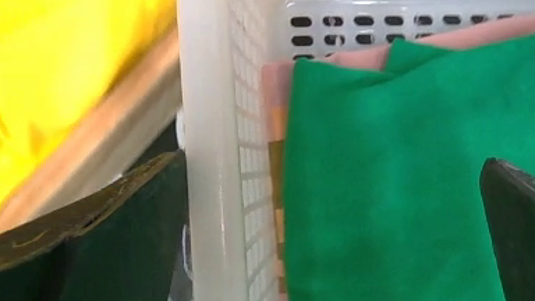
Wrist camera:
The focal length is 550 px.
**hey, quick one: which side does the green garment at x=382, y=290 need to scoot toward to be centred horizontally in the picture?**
left

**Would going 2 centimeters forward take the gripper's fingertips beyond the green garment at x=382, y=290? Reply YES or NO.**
YES

